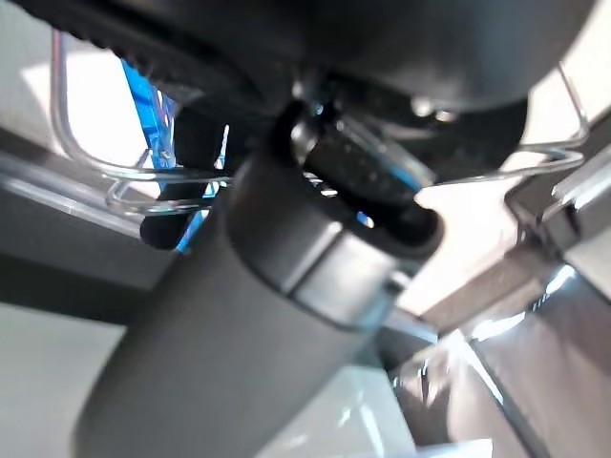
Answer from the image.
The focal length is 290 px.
depth difference (pixel <579, 83> farther than pixel <136, 143>) (cm):
18.8
line length pixel <588, 152> to pixel <136, 143> (cm):
105.5
depth reading for pixel <592, 137> (cm):
72.9
closest between pixel <579, 55> and pixel <470, 191>:
pixel <579, 55>
pixel <588, 152> range from camera (cm):
72.8
